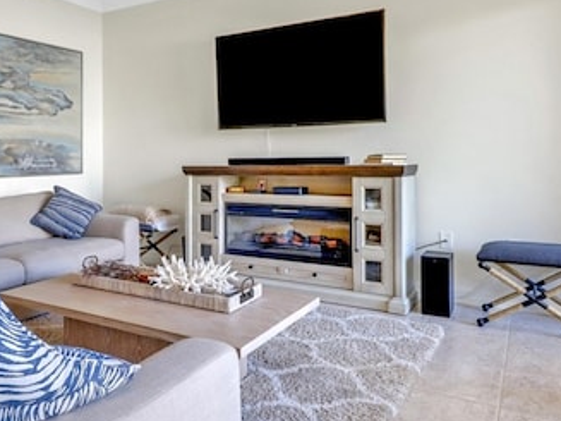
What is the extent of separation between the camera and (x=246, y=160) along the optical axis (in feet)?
14.6

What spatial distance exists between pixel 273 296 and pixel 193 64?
9.92 ft

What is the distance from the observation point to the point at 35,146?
445cm

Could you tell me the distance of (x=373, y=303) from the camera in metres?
3.80

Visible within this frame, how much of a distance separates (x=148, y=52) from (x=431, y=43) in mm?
2576

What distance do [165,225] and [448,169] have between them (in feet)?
7.50

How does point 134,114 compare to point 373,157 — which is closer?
point 373,157

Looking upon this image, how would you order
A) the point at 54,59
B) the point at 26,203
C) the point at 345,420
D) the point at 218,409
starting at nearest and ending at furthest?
1. the point at 218,409
2. the point at 345,420
3. the point at 26,203
4. the point at 54,59

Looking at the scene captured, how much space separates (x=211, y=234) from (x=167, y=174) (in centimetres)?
102

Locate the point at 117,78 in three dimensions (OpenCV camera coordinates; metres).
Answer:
(-1.66, -1.35, 5.18)

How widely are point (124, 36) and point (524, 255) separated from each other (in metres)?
3.97

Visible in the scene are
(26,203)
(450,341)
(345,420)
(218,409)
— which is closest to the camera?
(218,409)

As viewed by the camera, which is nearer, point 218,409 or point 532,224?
point 218,409

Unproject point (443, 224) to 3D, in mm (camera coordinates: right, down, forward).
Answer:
(1127, 92, 4080)

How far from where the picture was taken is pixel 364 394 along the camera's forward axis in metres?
2.44

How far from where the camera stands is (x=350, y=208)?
394 centimetres

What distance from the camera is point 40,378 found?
88 centimetres

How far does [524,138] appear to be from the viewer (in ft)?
12.6

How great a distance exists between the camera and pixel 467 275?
4.04 m

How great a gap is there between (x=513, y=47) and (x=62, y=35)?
3.73 metres

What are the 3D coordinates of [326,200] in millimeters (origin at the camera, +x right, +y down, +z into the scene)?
(311, -79, 3998)

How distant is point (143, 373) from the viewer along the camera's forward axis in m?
1.12

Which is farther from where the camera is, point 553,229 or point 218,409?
point 553,229
